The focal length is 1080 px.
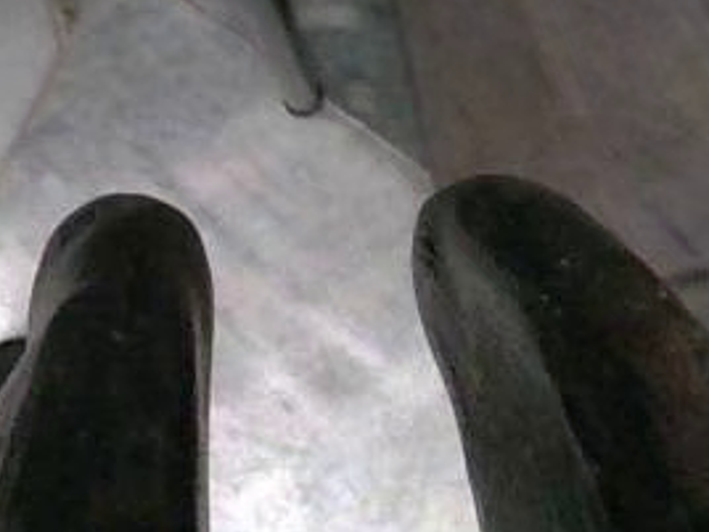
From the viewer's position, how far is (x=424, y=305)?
0.349 feet

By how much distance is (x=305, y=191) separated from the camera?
0.656m

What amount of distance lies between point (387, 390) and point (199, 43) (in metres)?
0.238

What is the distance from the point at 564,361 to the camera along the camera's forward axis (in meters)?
0.072

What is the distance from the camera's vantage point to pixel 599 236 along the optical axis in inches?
3.36

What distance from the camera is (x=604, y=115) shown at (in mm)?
315

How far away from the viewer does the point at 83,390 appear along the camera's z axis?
64 mm

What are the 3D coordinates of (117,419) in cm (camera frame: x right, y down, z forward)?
(-1.4, 0.9, 6.3)

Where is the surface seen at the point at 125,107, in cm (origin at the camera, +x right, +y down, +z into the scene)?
(-13.7, -9.5, 63.0)

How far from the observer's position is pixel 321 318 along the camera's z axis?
66.0cm

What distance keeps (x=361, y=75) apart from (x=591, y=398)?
60.9 cm

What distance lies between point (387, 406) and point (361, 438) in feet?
0.082

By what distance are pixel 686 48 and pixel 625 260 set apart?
0.228 m

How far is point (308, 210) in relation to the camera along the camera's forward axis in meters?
0.657

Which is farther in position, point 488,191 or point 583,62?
point 583,62

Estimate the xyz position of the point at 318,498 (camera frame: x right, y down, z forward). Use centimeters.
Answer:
(-2.3, 14.0, 66.0)

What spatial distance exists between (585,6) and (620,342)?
0.254 metres

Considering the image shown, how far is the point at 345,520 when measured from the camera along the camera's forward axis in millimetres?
663

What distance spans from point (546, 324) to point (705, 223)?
24.3 cm
